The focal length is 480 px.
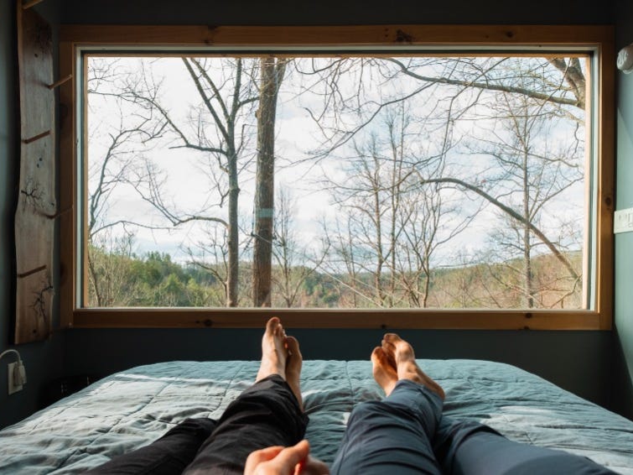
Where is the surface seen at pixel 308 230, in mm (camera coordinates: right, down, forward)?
(-39, -38, 2607)

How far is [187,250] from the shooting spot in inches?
103

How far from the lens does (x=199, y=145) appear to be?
8.60 ft

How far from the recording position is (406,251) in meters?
2.60

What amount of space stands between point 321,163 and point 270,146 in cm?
29

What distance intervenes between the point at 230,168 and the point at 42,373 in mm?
1348

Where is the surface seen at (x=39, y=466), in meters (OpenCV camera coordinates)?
(-0.49, 0.41, 0.87)

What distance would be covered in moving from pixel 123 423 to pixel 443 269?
187cm

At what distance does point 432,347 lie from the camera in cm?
245

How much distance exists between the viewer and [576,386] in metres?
2.43

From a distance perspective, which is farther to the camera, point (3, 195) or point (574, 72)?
point (574, 72)

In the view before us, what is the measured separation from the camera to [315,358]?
8.18 feet

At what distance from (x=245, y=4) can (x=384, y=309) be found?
68.2 inches

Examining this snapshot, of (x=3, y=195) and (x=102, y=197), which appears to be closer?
(x=3, y=195)

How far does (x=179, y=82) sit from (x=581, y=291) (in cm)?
241

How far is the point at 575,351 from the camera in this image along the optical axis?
2.44 m

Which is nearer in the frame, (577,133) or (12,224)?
(12,224)

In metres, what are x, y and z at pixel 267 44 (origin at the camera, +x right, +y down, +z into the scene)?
(-0.25, -1.00, 2.50)

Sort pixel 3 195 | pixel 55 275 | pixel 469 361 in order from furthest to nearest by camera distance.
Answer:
pixel 55 275 → pixel 3 195 → pixel 469 361

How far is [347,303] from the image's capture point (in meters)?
2.60

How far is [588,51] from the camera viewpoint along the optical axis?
250cm

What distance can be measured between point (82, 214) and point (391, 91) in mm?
1773

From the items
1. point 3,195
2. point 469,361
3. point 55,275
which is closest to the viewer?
point 469,361
